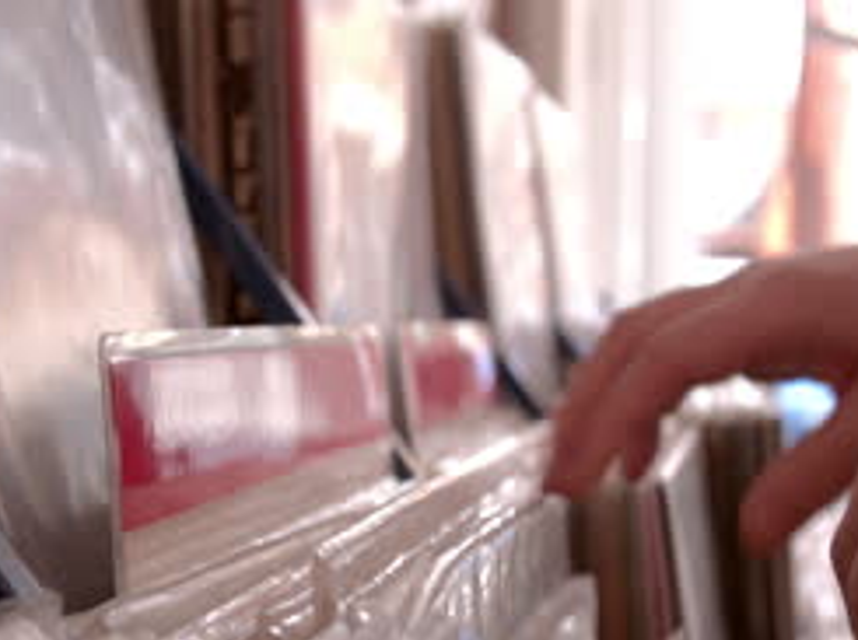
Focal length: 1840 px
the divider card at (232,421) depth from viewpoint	91 centimeters
